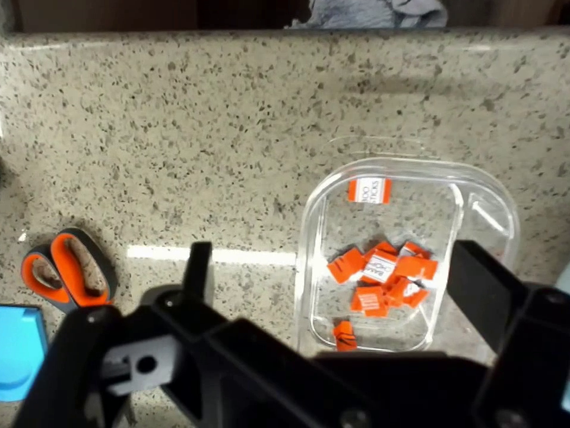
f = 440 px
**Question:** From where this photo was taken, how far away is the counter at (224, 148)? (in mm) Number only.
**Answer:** 314

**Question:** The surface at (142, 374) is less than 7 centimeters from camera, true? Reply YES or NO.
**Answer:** NO

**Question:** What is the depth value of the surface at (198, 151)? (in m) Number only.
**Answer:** 0.315

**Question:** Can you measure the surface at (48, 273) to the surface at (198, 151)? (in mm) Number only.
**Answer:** 171

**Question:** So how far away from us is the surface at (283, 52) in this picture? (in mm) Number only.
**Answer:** 292

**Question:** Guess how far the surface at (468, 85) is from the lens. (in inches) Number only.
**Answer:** 11.8

